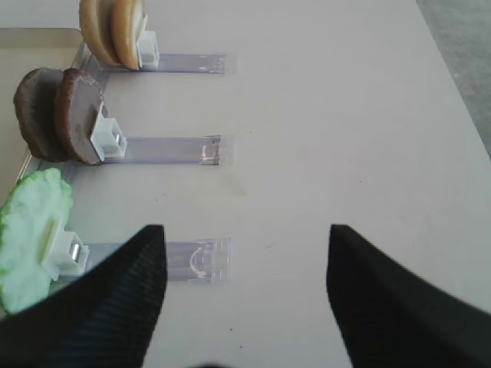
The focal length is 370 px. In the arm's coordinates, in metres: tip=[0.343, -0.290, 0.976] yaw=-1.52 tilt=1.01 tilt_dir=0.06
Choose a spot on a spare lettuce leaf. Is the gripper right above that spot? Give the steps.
Spare lettuce leaf: at (33, 231)
Going straight down, the gripper lands at: (248, 356)
Offset right in the picture ≈ -0.137 m
Offset up in the picture ≈ 0.060 m
Picture right, in the arm's axes = (cos(yaw), sin(yaw)) = (cos(-1.52), sin(-1.52)) = (0.051, -0.999)
Picture up, in the arm's axes = (-sin(yaw), cos(yaw)) = (0.999, 0.051)
Move = offset right × picture right + offset up × picture up = -0.137 × (0.051, -0.999) + 0.060 × (0.999, 0.051) = (0.053, 0.140) m
Target = tip + move = (0.343, -0.290) + (0.053, 0.140) = (0.396, -0.150) m
Length of the move = √(0.053² + 0.140²) = 0.150 m
Lined up (within 0.02 m)? 0.150 ≥ 0.02, so no
